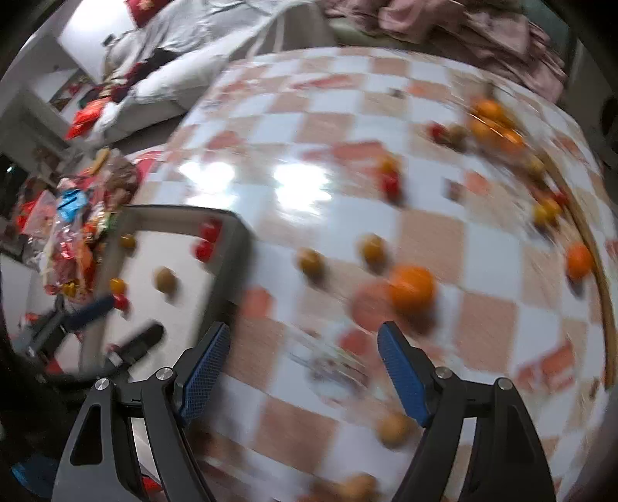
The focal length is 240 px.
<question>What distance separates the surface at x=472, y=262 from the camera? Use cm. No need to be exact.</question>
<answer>That's 17 cm.</answer>
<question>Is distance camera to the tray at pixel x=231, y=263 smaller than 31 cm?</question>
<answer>yes</answer>
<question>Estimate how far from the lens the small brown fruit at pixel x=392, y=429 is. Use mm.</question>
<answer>It's 131 mm away.</answer>
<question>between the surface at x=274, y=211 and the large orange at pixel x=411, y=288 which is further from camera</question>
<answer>Farther: the surface at x=274, y=211</answer>
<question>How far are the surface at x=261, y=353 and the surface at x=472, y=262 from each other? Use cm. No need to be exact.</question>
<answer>I get 20 cm.</answer>
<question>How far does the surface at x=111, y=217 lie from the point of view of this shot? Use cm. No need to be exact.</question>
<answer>Maybe 51 cm.</answer>
